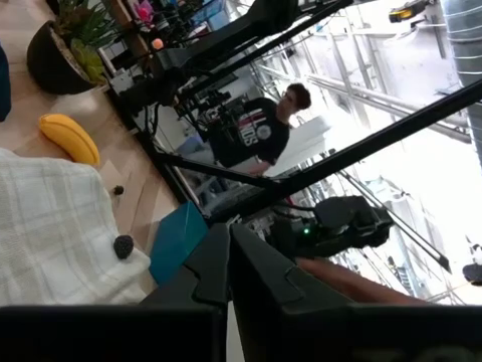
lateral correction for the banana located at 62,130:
Left
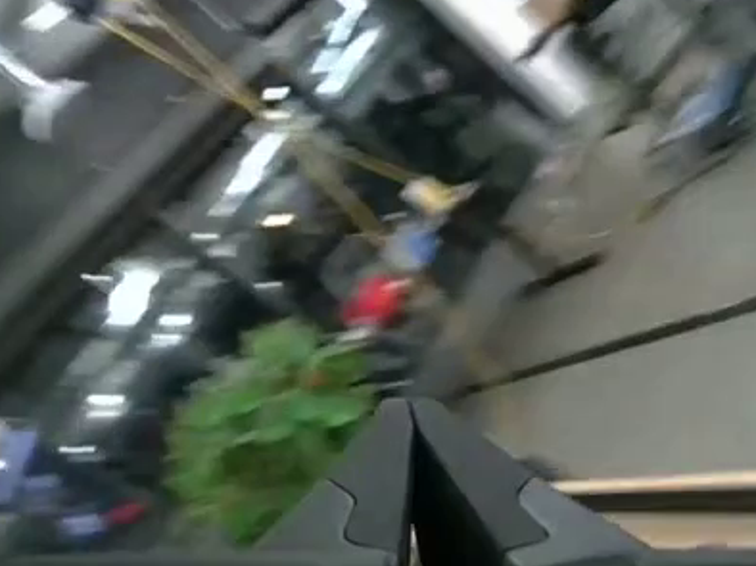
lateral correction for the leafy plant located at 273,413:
Left
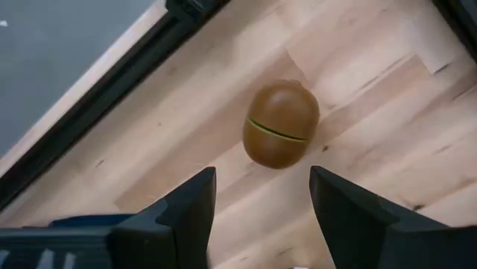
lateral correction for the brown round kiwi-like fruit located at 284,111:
Right
